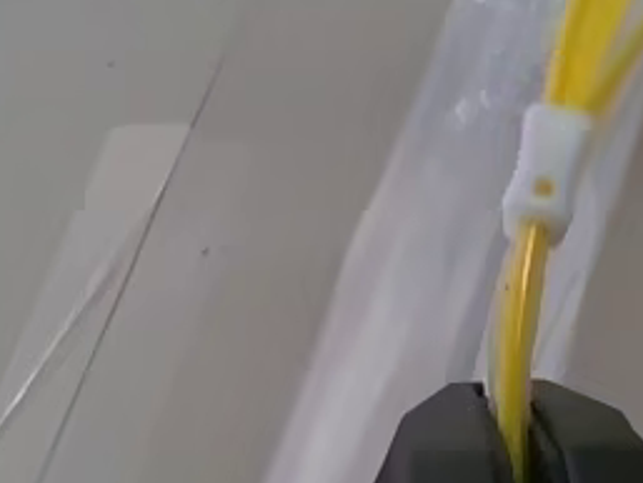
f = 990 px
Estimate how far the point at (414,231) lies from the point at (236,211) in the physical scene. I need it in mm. Around 54 millimeters.
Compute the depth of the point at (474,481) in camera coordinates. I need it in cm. Roughly 7.4 centimeters from the viewpoint.
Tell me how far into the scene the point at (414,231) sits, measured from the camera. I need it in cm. Estimated at 22.3 centimeters.
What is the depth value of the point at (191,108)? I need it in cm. About 29.1 centimeters from the camera.
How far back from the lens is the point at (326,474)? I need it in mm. Its depth is about 197 millimeters.
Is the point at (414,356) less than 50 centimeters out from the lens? Yes.
